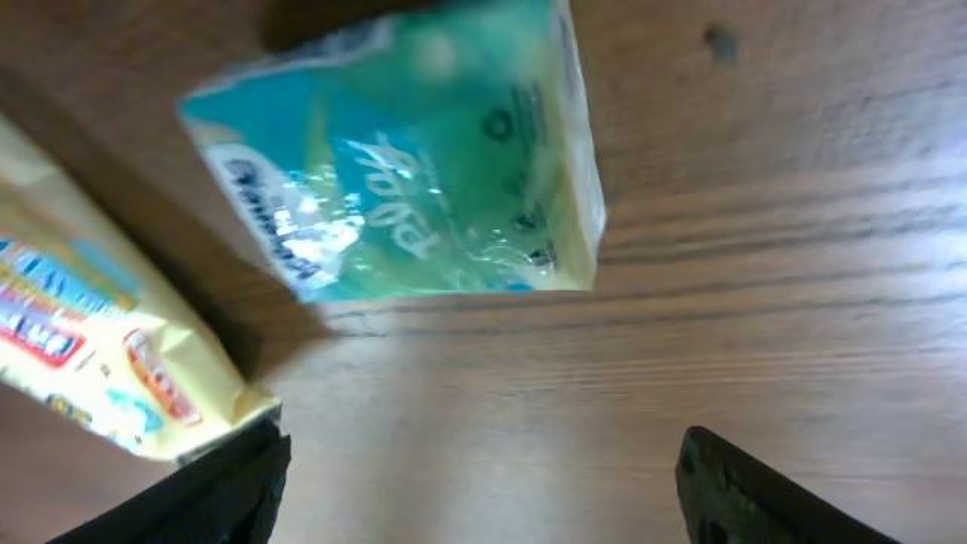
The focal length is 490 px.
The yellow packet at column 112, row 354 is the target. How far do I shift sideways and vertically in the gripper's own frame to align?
13.3 cm to the left and 3.0 cm down
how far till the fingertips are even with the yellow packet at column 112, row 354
7.5 cm
